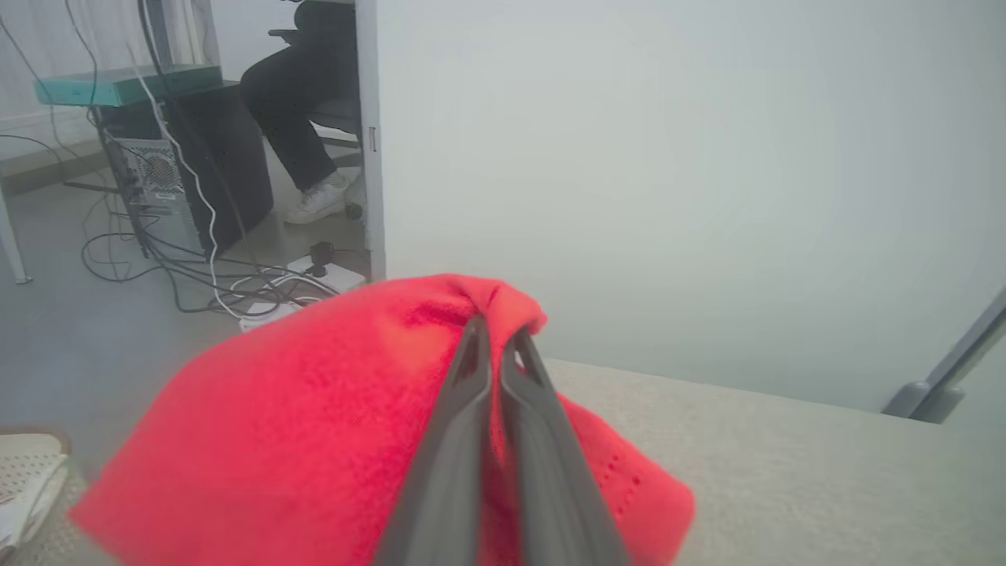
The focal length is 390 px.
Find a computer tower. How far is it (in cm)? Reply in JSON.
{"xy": [222, 152], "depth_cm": 117.2}
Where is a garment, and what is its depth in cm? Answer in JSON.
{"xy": [305, 75], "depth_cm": 128.9}
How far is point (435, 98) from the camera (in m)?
0.537
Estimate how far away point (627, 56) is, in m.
0.476
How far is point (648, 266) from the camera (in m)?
0.615
